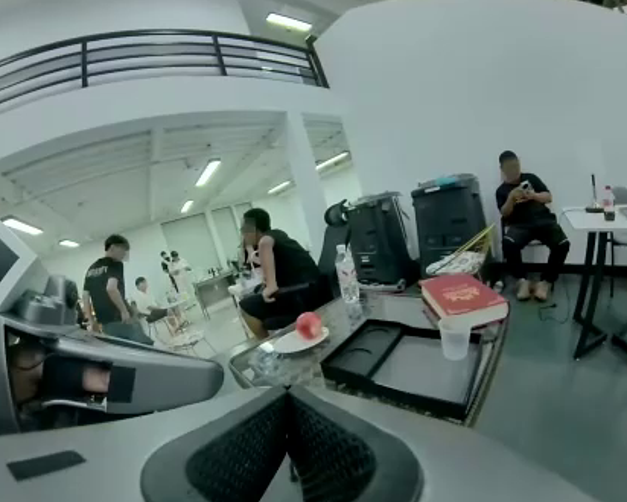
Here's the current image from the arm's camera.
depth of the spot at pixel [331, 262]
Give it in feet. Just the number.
5.1
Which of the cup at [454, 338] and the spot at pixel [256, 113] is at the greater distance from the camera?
spot at pixel [256, 113]
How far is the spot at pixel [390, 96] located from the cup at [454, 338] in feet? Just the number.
10.1
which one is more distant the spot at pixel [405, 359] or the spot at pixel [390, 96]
spot at pixel [390, 96]
